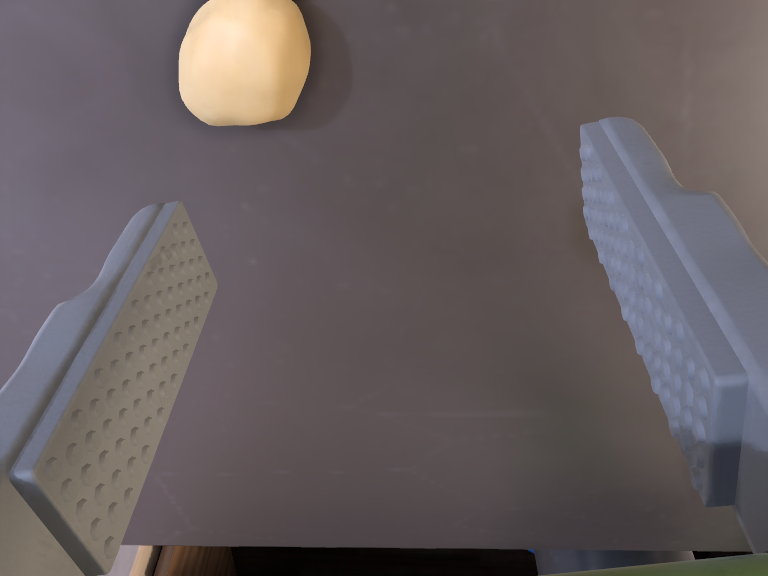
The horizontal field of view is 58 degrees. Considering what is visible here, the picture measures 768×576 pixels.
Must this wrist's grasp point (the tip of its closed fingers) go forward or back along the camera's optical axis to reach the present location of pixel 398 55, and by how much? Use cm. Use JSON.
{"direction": "forward", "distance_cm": 10.2}

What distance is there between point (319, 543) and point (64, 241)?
230 mm

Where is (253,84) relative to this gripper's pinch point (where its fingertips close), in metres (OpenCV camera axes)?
(-0.043, -0.048, 0.083)

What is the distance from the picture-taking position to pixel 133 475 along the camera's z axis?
0.347 ft

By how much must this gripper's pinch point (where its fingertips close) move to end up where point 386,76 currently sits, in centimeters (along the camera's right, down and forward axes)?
(0.1, -5.8, 10.6)

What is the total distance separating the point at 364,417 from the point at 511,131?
164 millimetres

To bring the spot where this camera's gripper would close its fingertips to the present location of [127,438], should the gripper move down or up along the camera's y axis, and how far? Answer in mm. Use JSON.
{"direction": "down", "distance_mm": 41}

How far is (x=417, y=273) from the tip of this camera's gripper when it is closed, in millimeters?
157

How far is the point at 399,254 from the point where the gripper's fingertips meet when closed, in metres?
0.150

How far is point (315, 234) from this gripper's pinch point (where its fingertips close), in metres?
0.148

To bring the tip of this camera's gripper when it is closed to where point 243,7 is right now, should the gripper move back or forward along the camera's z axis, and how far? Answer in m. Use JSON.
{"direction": "forward", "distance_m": 0.075}

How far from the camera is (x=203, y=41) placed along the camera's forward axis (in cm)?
22.3

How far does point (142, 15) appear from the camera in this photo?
24.1cm

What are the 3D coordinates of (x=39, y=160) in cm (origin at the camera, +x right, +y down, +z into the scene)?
(-13.5, -5.0, 27.3)

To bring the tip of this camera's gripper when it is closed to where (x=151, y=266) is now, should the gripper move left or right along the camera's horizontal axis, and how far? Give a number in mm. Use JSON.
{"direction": "left", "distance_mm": 41}

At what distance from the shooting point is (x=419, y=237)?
290 mm

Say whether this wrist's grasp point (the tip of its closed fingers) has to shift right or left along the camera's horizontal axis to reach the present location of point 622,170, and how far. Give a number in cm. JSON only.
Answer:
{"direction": "right", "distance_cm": 3.8}

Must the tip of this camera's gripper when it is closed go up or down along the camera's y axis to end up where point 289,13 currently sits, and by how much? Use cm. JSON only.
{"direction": "up", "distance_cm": 7.0}

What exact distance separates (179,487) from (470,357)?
0.182m

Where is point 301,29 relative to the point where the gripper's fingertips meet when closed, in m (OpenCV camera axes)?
(-0.027, -0.067, 0.086)
